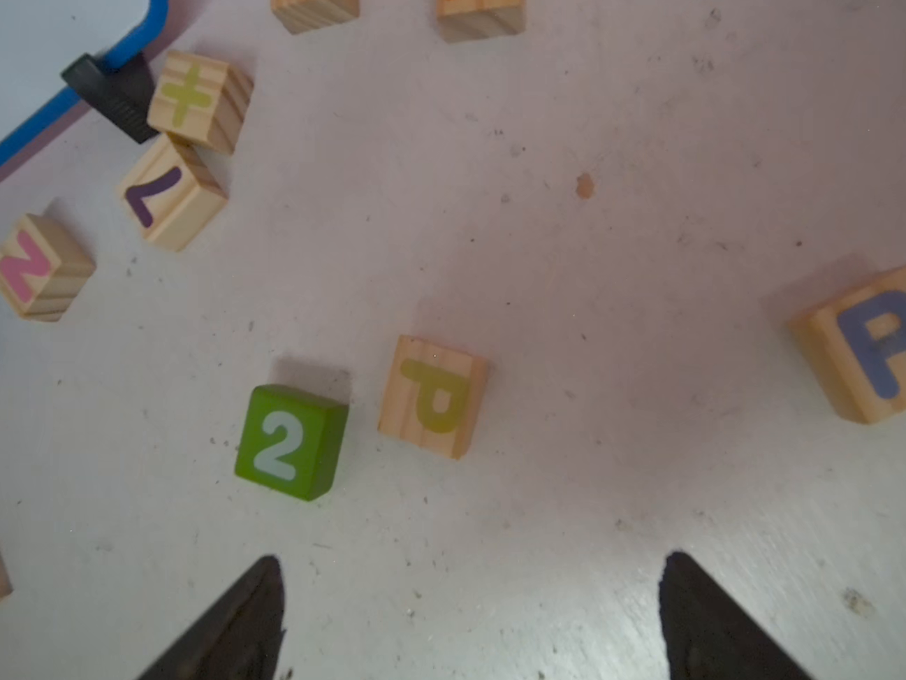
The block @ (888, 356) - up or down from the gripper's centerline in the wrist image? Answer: up
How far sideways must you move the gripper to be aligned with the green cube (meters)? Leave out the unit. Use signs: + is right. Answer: -0.066
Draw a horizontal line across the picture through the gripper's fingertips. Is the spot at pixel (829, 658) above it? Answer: No.
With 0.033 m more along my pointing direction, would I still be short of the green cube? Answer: Yes.
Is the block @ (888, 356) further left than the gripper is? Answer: No.
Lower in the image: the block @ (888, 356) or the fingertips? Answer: The fingertips.
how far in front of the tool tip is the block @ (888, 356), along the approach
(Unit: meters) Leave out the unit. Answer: 0.046
